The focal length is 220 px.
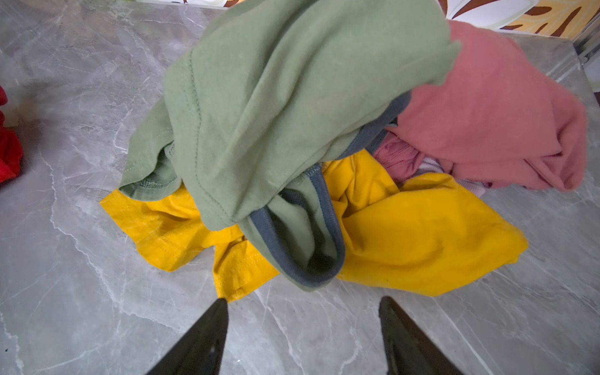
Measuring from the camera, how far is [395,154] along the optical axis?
219mm

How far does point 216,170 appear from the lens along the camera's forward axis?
12.4 centimetres

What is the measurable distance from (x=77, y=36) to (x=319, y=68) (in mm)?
511

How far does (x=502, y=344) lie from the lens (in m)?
0.192

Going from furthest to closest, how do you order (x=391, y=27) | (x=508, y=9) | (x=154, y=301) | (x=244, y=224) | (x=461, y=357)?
(x=508, y=9) → (x=154, y=301) → (x=461, y=357) → (x=244, y=224) → (x=391, y=27)

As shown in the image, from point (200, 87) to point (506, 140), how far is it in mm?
268

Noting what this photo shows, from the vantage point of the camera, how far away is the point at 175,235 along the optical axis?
19.8cm

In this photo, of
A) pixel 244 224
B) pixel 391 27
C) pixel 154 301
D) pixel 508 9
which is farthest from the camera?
pixel 508 9

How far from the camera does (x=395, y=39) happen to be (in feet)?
0.352

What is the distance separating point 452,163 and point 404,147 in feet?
0.172

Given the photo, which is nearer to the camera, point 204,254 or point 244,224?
point 244,224

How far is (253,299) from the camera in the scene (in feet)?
0.701

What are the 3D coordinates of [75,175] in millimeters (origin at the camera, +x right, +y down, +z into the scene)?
(-284, -15, 275)

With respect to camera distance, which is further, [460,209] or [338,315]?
[338,315]

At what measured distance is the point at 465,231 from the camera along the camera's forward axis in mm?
173

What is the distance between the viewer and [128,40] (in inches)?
14.66

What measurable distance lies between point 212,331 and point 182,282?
17.5cm

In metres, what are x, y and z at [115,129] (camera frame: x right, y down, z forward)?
(-0.254, -0.075, 0.299)

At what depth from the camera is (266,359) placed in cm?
19.5

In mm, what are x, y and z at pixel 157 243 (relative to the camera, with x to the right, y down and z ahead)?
(-129, 47, 197)

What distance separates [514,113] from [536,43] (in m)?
0.258

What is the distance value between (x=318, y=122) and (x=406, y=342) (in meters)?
0.096

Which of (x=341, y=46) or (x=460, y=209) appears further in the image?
(x=460, y=209)
